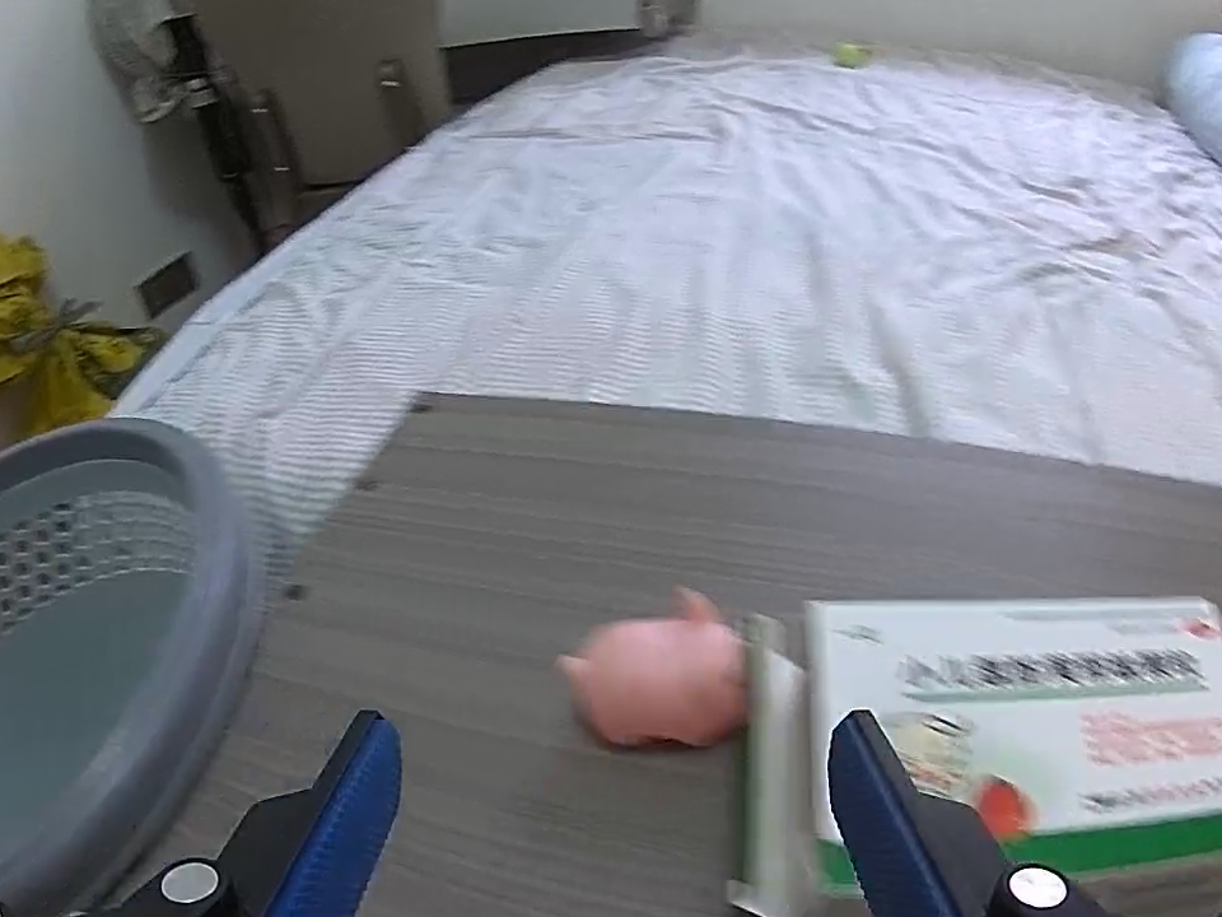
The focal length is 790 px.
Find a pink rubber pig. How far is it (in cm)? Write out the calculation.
Location: (648, 680)
Edge pixels: (586, 720), (742, 642)
Apparent size = sqrt((742 - 586)**2 + (720 - 642)**2) = 174 px
Physical size ~ 4.5 cm
Depth = focal length * physical size / apparent size = 790 * 4.5 / 174 = 20.4 cm
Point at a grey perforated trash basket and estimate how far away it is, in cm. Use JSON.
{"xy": [61, 618], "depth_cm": 36.2}
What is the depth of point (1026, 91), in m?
1.02
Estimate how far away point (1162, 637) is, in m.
0.17
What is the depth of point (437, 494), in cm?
29.0
